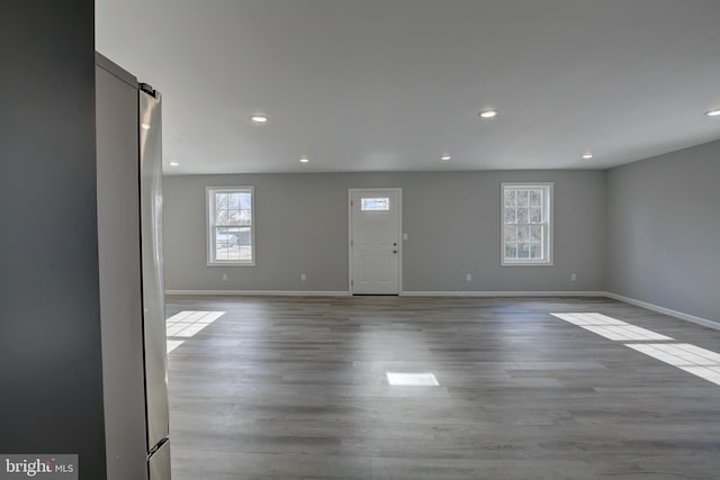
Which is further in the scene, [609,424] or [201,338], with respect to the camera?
[201,338]

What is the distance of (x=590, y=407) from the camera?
7.45 ft

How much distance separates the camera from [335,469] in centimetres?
171

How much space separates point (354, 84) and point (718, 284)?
518cm

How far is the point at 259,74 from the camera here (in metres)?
2.25

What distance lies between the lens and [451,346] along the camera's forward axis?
3.46 m

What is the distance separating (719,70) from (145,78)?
4.06 metres

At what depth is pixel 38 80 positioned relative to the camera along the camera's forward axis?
1.76ft

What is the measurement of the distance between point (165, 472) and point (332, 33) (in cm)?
210

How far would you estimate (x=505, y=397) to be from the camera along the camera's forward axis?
2412 millimetres

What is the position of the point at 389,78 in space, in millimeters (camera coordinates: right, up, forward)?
(216, 1173, 2293)

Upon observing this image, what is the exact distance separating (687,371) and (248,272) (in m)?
6.29

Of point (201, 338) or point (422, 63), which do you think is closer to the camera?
point (422, 63)

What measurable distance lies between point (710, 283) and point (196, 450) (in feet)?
19.8

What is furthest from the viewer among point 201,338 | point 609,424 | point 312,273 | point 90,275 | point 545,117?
point 312,273

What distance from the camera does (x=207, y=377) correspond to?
9.11 ft

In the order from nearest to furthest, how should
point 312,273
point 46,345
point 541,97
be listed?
point 46,345 < point 541,97 < point 312,273

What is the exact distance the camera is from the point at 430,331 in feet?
13.2

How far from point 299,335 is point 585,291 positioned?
555cm

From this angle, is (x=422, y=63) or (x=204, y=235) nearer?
(x=422, y=63)

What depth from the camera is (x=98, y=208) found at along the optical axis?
2.40ft

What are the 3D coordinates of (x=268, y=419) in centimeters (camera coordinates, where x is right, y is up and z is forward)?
(-62, -122, 214)

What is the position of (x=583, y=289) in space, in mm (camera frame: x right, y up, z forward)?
(4306, -954, 6105)
